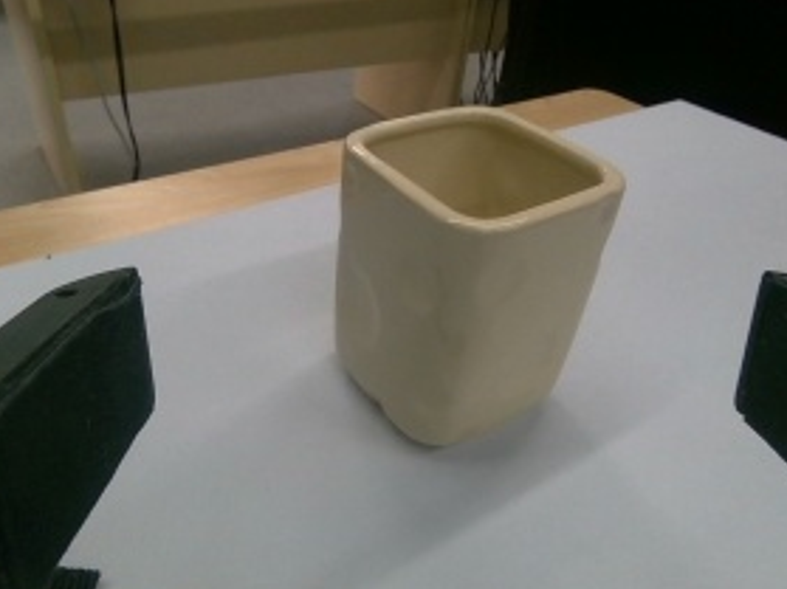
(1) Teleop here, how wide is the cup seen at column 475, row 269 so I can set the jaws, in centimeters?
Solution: Probably around 9.6 cm.
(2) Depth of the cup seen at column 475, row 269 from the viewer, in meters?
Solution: I'd estimate 0.186 m.
